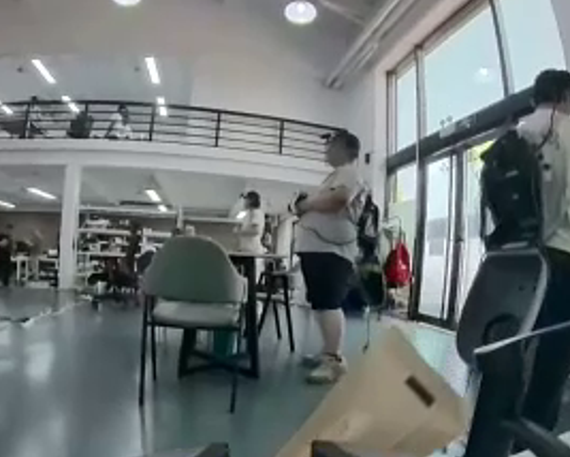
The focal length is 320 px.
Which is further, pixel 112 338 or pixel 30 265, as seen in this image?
pixel 30 265

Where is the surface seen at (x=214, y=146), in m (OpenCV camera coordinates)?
(-1.342, -1.612, 6.227)

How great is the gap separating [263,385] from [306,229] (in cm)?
107.9

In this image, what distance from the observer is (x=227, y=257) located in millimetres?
1359

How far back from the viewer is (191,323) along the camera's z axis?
1.448 meters

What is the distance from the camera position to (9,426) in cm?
89.5

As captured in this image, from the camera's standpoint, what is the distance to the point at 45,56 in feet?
18.866

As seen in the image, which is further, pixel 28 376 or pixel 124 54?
pixel 124 54

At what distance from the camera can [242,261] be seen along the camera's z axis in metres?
1.996

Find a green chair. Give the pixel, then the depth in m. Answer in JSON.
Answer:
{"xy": [195, 293], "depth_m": 1.322}

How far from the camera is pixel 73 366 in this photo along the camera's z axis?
168.5 cm

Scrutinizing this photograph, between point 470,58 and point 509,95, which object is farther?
point 470,58

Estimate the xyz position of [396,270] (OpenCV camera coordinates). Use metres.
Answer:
(1.585, 0.561, 4.465)

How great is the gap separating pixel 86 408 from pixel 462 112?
5149 mm

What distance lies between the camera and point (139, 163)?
5.809m

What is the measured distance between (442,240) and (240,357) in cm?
347.8

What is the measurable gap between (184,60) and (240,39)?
1273mm

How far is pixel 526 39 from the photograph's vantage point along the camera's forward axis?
317.8 cm
